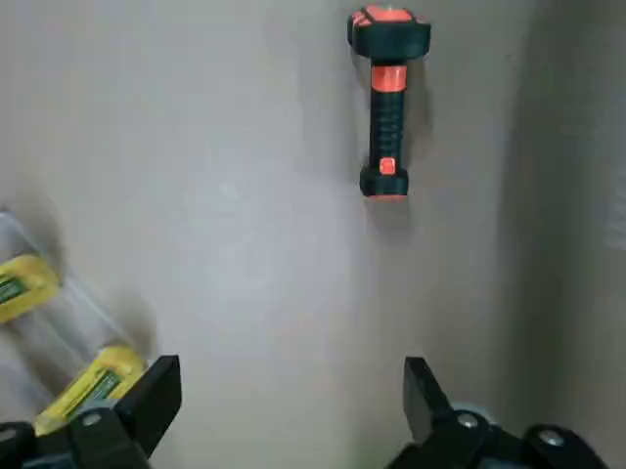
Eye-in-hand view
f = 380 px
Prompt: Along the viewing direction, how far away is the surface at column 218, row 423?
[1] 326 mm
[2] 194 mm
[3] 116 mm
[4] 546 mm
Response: [4] 546 mm

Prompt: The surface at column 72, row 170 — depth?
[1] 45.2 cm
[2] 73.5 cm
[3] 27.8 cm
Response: [1] 45.2 cm

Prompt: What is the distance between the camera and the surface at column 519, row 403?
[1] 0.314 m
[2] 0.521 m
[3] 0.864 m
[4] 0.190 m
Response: [2] 0.521 m

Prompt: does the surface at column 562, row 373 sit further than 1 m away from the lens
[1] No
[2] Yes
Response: [1] No

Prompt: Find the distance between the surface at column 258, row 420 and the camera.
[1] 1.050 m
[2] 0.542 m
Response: [2] 0.542 m

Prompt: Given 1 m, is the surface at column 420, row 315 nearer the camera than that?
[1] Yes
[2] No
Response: [1] Yes

